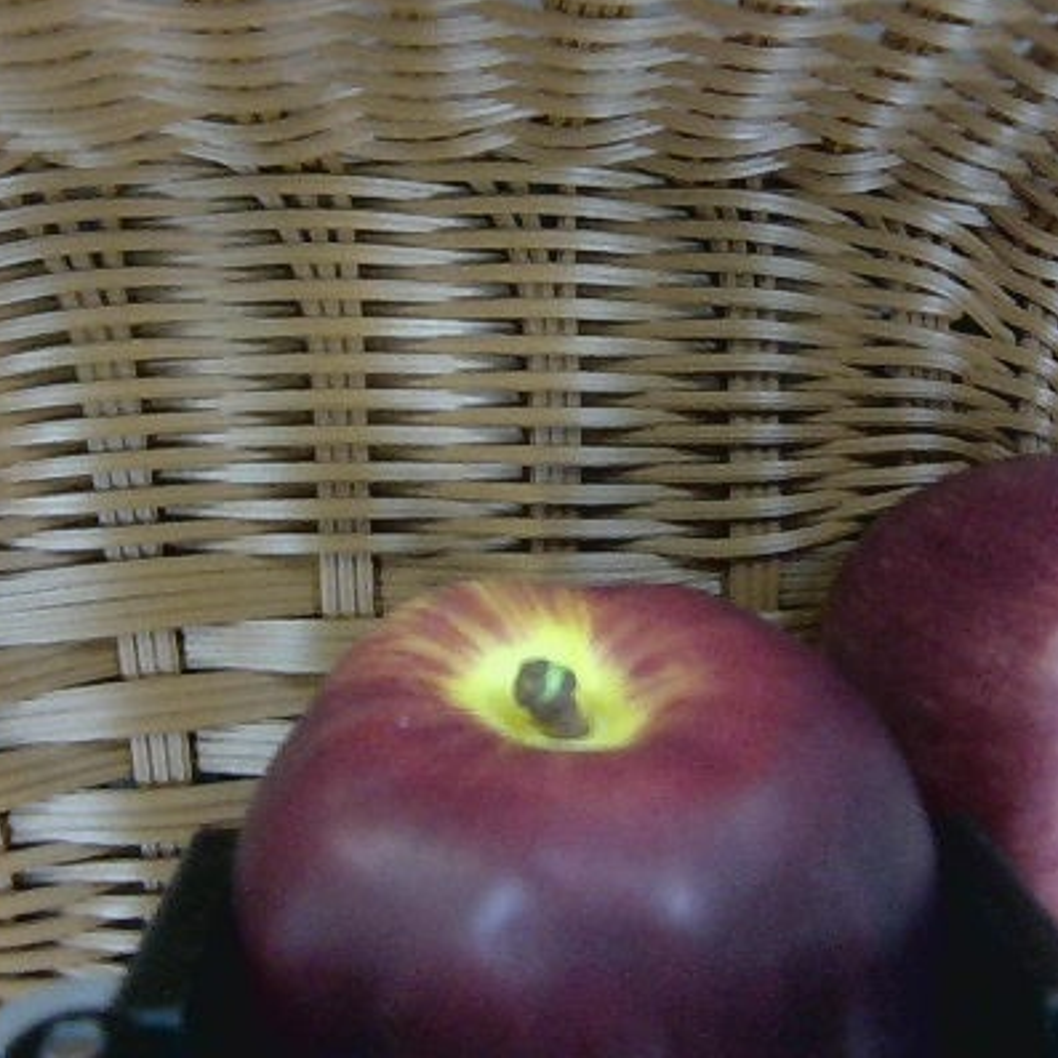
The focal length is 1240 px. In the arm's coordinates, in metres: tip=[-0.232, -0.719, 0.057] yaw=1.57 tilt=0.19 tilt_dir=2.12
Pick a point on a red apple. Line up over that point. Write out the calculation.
Red apple: pixel (566, 819)
Going straight down, the gripper lands at: (576, 864)
Offset right in the picture ≈ -0.010 m
Offset up in the picture ≈ 0.019 m
Picture right, in the arm's axes = (cos(yaw), sin(yaw)) = (cos(1.57), sin(1.57)) = (0.001, 1.000)
Picture up, in the arm's axes = (-sin(yaw), cos(yaw)) = (-1.000, 0.001)
Move = offset right × picture right + offset up × picture up = -0.010 × (0.001, 1.000) + 0.019 × (-1.000, 0.001) = (-0.019, -0.010) m
Target = tip + move = (-0.232, -0.719) + (-0.019, -0.010) = (-0.251, -0.729) m
Length of the move = √((-0.019)² + (-0.010)²) = 0.021 m
Lined up to begin with (within 0.02 m)? 0.021 ≥ 0.02, so no
